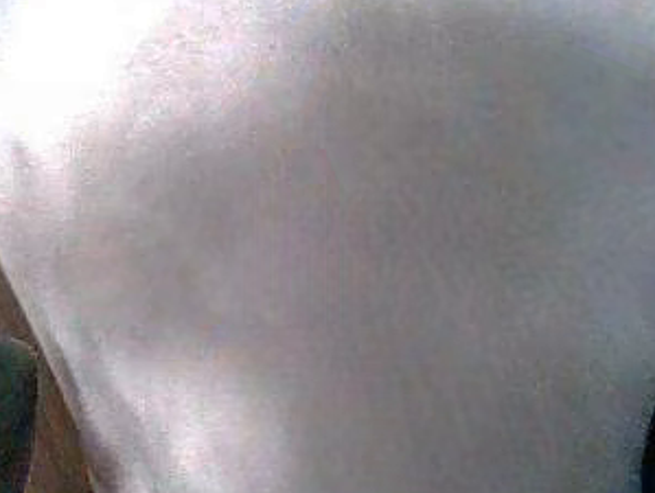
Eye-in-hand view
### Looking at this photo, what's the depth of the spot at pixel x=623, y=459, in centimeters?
8.2 cm

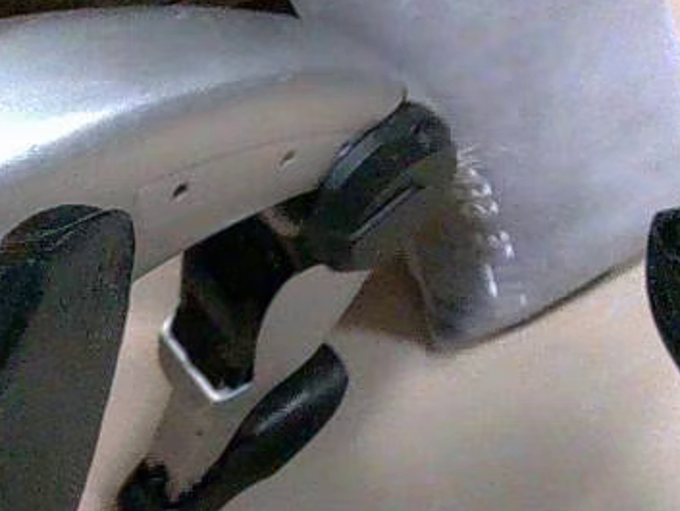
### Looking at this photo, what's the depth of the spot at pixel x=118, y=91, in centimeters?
21.0 cm

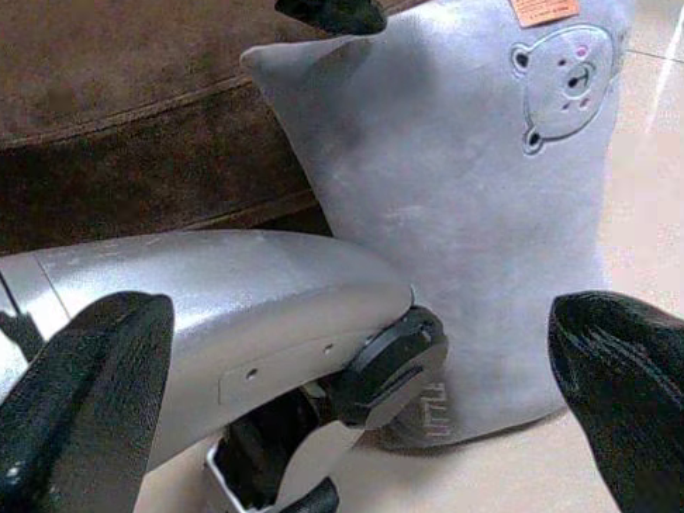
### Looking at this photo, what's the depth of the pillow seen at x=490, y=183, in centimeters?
37.7 cm

